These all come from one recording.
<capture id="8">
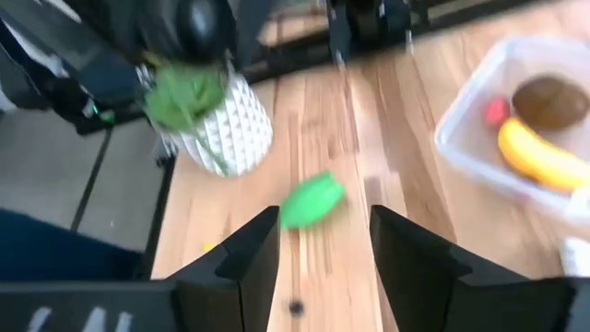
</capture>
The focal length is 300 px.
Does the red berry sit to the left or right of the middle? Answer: Right.
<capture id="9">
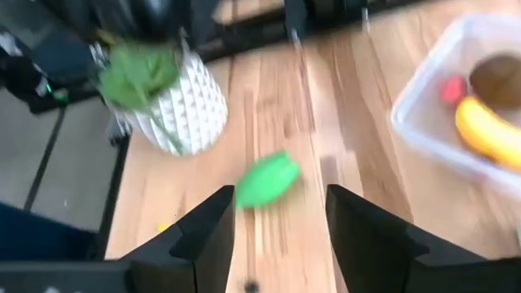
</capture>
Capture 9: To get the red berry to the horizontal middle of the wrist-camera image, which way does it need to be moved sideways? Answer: Left.
